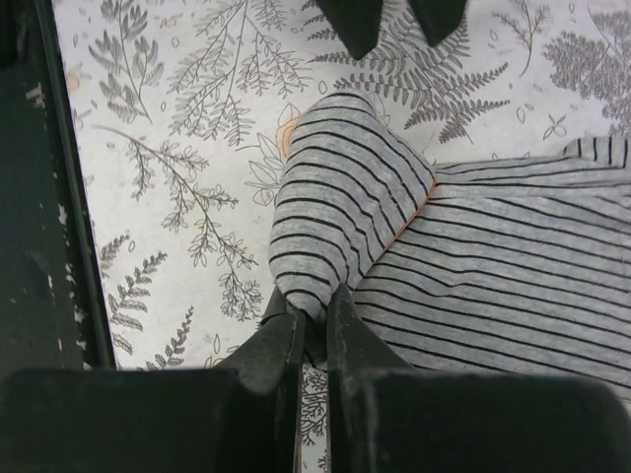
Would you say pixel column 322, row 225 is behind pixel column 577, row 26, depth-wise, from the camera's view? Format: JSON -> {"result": false}
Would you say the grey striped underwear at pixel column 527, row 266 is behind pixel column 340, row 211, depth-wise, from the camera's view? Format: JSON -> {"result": true}
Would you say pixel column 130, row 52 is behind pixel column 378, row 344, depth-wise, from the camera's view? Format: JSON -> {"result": true}
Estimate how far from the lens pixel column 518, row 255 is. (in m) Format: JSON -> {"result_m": 0.178}
